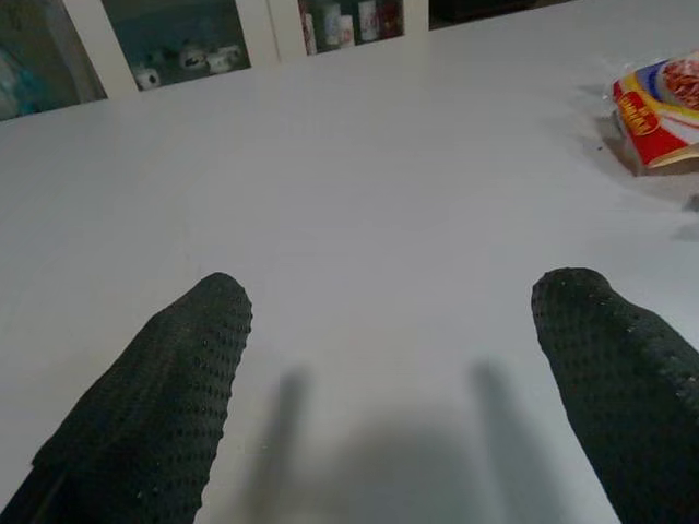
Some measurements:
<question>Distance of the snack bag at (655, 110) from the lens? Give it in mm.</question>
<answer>273</answer>
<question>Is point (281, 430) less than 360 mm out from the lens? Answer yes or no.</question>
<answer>Yes</answer>
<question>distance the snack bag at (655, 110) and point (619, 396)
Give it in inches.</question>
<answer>10.8</answer>
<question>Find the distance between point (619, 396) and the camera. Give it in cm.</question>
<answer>7.0</answer>
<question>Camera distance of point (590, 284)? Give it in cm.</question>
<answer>8.4</answer>
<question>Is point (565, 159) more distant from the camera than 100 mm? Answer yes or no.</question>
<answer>Yes</answer>
